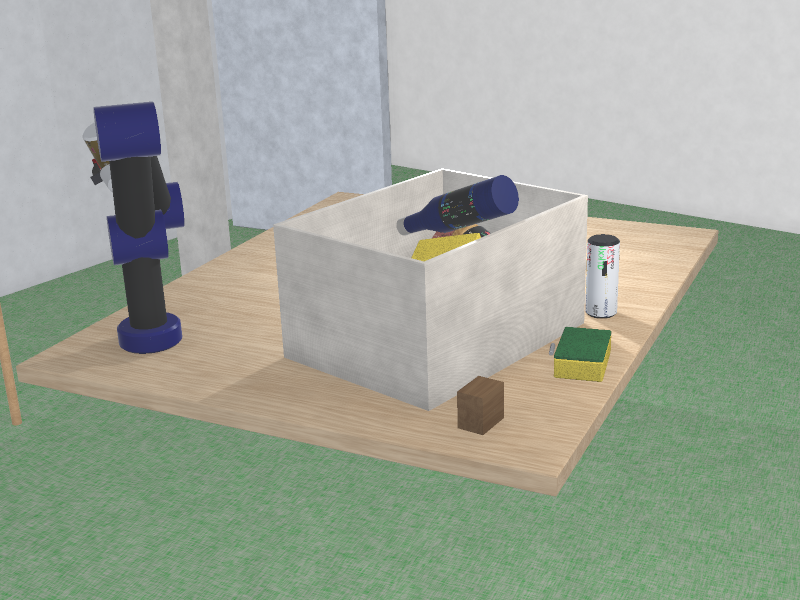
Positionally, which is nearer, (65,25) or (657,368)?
(657,368)

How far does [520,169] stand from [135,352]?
149.74 inches

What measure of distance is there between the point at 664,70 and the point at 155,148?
11.662 feet

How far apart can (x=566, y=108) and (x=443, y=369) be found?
3741mm

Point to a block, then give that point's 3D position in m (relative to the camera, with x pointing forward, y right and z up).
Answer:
[480, 405], at (1.439, 0.107, -0.140)

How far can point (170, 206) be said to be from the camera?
5.996ft

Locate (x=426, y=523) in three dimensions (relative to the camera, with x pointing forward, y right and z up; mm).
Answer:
(2616, 64, -540)

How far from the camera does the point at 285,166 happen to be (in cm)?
468.1

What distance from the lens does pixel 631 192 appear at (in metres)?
4.98

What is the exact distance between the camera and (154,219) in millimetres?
1691

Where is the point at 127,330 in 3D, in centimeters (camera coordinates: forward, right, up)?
(174.7, -44.0, -4.9)

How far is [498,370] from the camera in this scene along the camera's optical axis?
1635mm

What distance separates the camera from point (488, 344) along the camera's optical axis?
1.60 meters

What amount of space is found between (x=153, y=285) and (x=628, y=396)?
1.85 meters

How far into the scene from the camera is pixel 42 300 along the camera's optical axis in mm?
4120

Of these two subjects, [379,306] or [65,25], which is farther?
[65,25]

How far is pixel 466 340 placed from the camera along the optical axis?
1.55 metres

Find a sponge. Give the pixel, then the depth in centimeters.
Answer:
(582, 354), 159.3 centimeters

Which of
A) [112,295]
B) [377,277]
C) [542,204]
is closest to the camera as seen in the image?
[377,277]
